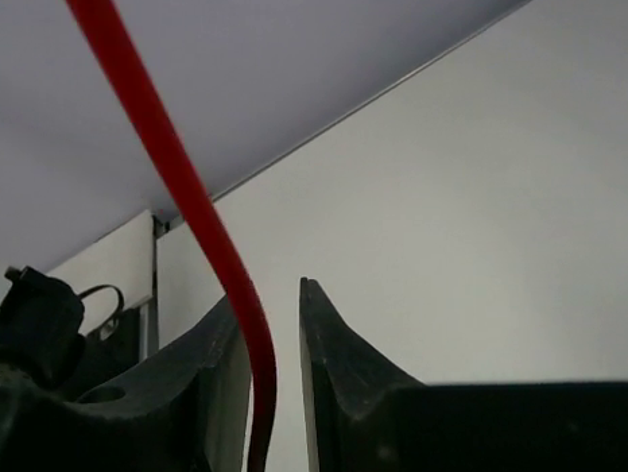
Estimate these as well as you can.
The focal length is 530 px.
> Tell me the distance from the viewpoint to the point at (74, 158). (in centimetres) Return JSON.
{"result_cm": 65.9}
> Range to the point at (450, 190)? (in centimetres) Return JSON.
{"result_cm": 45.8}
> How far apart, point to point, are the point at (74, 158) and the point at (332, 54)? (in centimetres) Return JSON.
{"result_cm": 34.8}
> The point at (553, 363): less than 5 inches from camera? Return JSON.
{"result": false}
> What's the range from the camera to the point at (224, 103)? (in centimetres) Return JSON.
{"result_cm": 66.0}
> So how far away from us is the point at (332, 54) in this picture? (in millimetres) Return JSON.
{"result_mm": 653}
